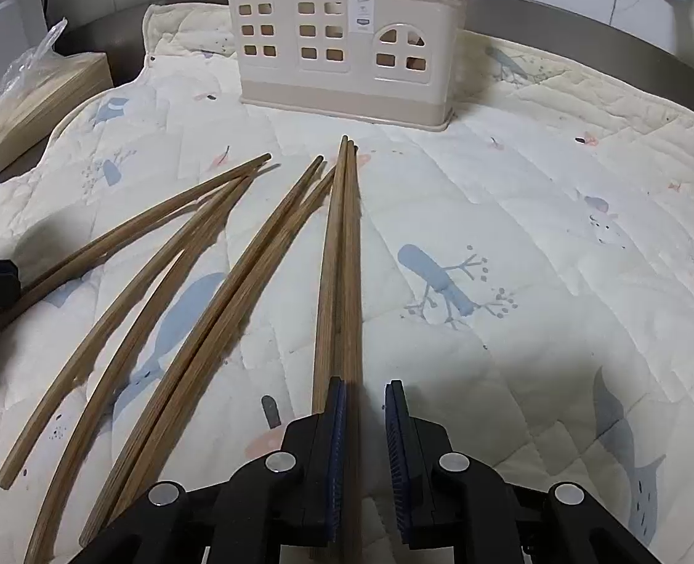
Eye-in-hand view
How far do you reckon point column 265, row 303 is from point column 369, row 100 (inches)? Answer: 7.5 in
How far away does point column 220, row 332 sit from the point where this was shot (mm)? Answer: 146 mm
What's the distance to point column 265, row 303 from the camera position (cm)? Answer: 16.2 cm
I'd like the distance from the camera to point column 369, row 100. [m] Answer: 0.268 m
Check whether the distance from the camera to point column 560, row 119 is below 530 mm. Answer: yes
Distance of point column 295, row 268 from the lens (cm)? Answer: 17.5 cm
